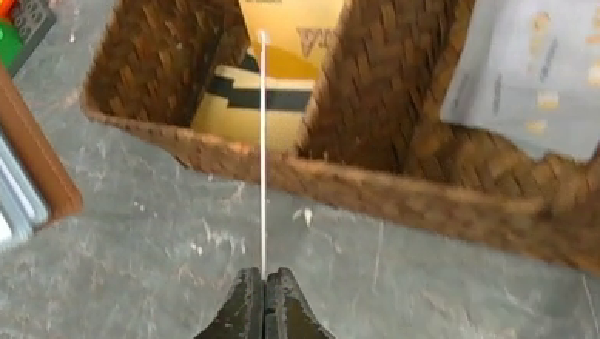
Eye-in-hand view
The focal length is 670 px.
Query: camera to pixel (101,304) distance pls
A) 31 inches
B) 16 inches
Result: B)
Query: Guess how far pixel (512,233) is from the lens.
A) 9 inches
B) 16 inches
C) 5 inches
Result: A)
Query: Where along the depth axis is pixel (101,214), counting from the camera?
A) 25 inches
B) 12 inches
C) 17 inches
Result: C)
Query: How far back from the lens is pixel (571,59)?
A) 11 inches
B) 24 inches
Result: A)
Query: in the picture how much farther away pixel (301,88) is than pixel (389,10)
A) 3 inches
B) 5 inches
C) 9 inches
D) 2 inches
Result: A)
